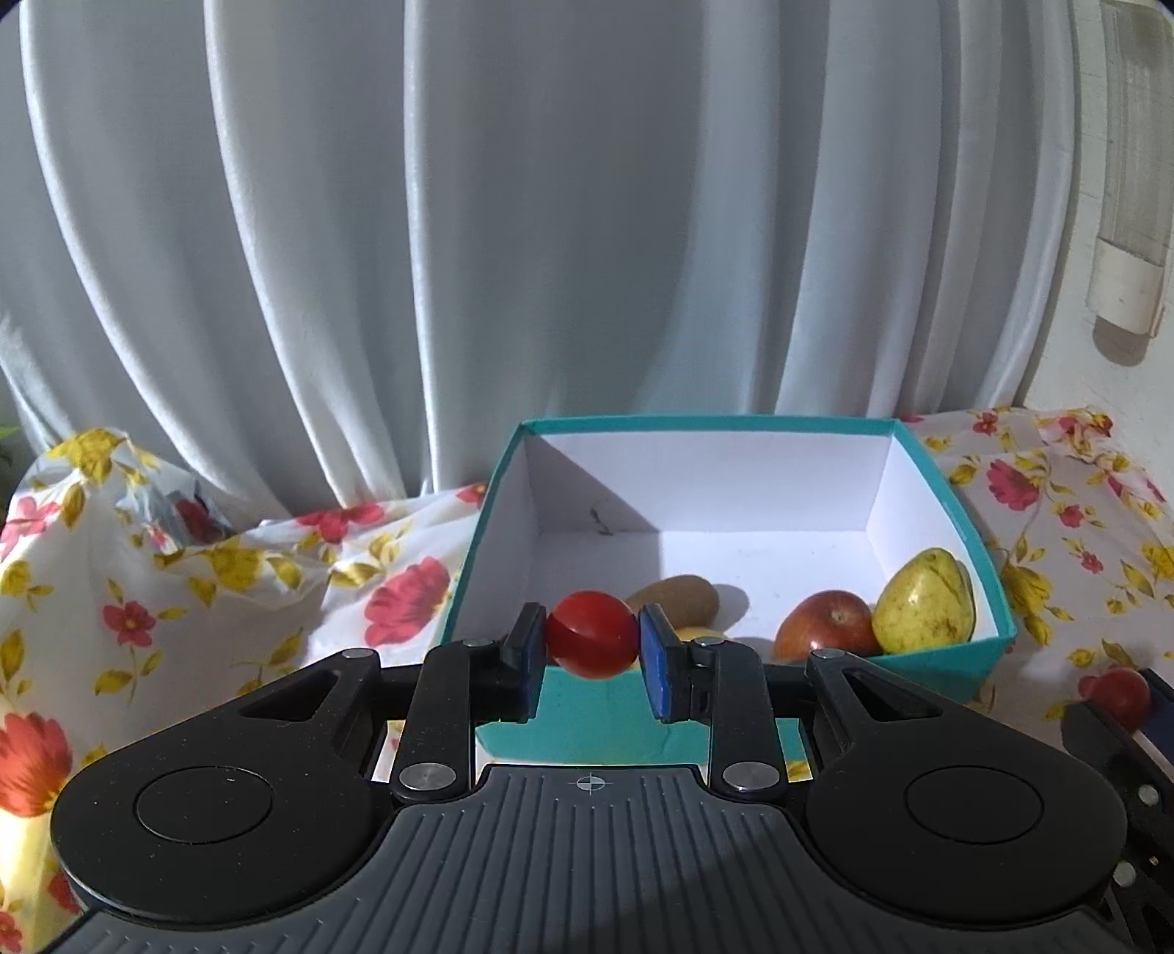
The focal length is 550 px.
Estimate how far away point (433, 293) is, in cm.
36.8
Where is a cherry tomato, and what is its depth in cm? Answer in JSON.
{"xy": [593, 634], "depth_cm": 13.5}
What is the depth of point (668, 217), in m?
0.40
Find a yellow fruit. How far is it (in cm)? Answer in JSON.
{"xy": [927, 601], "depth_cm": 24.1}
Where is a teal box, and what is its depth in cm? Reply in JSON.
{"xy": [780, 511], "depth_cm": 41.7}
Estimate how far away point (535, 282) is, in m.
0.41
